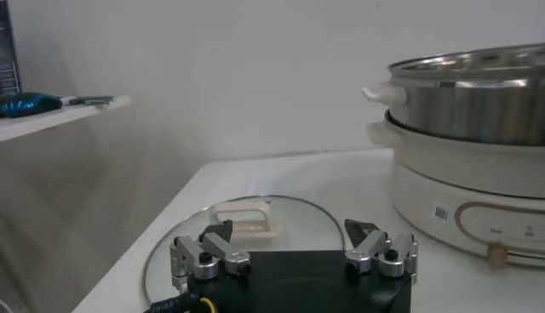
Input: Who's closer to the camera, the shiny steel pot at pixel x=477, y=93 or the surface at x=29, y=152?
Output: Looks like the shiny steel pot at pixel x=477, y=93.
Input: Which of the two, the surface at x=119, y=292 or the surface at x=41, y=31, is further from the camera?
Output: That's the surface at x=41, y=31.
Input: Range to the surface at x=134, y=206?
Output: About 86 cm.
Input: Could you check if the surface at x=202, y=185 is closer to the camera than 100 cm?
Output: yes
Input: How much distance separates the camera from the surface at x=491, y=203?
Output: Looks like 29 cm.
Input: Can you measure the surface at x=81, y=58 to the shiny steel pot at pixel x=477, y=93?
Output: They're about 85 cm apart.
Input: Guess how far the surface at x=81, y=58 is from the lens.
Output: Its depth is about 71 cm.
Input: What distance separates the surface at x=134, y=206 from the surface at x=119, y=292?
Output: Roughly 55 cm in a straight line.
